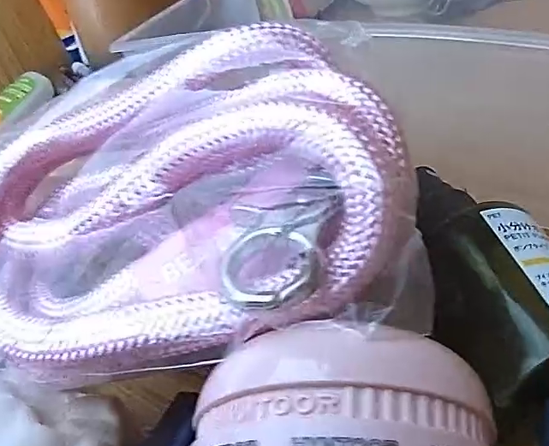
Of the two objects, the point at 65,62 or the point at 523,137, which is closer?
the point at 523,137

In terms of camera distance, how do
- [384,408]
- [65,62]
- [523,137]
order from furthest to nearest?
[65,62] → [523,137] → [384,408]

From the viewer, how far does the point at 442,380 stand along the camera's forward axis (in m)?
0.08

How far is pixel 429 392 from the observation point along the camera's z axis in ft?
0.26

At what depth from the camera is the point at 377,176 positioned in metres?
0.09

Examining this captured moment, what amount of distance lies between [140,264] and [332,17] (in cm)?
31.6

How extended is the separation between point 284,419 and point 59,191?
71 mm

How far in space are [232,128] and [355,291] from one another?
37 mm

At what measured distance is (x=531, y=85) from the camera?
0.13 m

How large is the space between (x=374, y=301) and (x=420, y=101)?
0.311ft

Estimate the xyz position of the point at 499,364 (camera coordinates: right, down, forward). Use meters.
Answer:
(0.045, 0.029, 0.097)

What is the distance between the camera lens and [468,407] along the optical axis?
8.0 centimetres

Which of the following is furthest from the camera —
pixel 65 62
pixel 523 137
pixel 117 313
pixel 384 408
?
pixel 65 62

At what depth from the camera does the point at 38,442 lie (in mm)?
103

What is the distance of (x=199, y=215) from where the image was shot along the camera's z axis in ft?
0.32

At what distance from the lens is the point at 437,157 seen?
0.18 metres

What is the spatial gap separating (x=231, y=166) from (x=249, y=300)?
0.03 m

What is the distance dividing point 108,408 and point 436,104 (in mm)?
130

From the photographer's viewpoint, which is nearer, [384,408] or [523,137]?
[384,408]

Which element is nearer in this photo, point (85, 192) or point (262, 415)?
point (262, 415)

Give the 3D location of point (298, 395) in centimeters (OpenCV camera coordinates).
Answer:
(0.3, 2.7, 7.9)

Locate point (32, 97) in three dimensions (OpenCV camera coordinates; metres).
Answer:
(-0.209, -0.108, 0.410)

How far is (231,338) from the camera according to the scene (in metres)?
0.09
